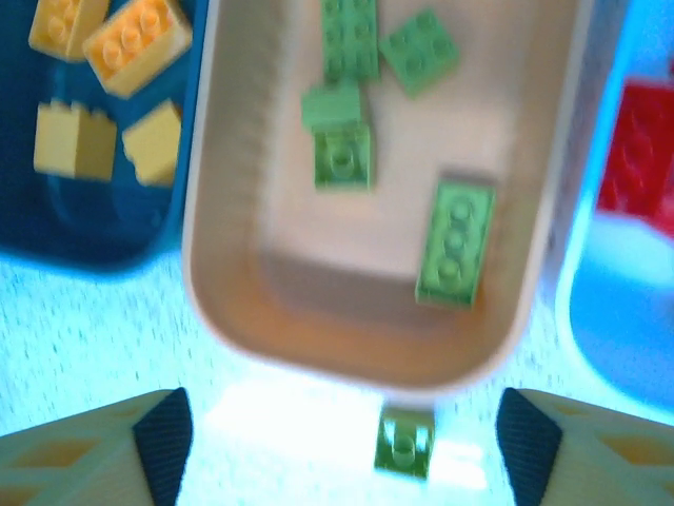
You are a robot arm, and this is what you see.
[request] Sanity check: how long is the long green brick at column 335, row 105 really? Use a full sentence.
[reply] Judging from the image, the long green brick at column 335, row 105 is about 1.3 inches long.
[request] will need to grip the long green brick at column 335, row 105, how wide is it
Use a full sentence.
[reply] The width of the long green brick at column 335, row 105 is 0.8 inches.
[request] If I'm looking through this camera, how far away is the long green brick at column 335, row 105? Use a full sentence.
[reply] The long green brick at column 335, row 105 is at a depth of 8.4 inches.
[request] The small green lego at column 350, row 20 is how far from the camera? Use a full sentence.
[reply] Along the camera's viewing axis, the small green lego at column 350, row 20 is 9.1 inches out.
